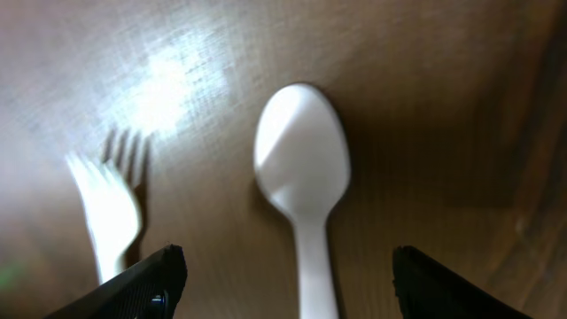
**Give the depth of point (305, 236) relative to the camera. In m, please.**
The depth is 0.131 m.

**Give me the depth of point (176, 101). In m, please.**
Somewhere near 0.110 m.

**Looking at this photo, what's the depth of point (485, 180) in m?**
Looks like 0.107 m.

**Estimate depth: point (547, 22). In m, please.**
Estimated at 0.083 m.

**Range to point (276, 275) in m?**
Its depth is about 0.144 m.

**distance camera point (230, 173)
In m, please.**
Close to 0.121 m.

